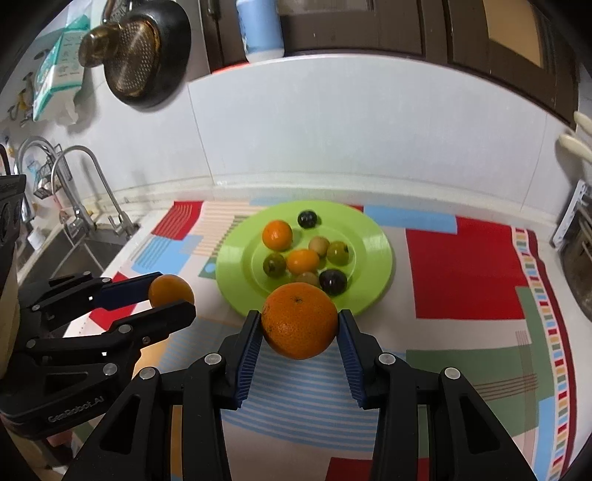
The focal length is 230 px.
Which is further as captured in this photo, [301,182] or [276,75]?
[301,182]

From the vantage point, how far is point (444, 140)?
24.8 cm

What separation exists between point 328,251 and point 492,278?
23.9 cm

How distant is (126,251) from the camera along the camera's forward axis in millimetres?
356

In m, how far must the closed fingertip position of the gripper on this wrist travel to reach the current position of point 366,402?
0.07

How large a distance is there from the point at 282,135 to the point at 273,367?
0.31 metres

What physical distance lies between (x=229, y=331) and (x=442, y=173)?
36.5cm

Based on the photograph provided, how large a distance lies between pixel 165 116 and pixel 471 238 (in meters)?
0.56

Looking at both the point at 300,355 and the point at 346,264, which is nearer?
the point at 300,355

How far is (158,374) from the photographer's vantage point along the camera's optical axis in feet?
0.20

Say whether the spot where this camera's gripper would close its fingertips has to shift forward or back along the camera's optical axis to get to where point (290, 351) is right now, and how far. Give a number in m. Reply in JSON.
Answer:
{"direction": "back", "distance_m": 0.029}

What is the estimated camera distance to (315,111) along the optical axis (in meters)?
0.27

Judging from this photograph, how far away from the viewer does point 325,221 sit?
1.082ft

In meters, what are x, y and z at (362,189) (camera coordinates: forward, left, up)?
(0.330, -0.096, 0.100)

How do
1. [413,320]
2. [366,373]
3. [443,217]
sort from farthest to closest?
[443,217], [413,320], [366,373]

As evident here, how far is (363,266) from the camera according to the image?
0.858ft

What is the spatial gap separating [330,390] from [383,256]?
6.43 inches

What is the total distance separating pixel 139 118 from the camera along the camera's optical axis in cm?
31.1

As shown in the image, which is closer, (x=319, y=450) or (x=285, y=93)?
(x=319, y=450)

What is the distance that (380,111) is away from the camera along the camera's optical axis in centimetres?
25.1

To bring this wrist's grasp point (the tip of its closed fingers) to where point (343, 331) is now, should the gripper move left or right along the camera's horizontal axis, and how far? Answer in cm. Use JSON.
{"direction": "right", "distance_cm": 1.9}

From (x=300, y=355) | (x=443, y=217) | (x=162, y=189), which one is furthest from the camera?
(x=162, y=189)

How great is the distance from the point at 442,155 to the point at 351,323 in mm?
307

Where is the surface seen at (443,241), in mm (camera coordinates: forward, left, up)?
(288, -212, 20)

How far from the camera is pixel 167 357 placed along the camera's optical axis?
206mm

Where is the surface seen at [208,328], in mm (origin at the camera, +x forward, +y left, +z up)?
(233, 103, -83)

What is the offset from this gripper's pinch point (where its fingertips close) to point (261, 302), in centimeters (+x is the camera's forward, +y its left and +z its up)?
(10.8, 4.2, -1.5)
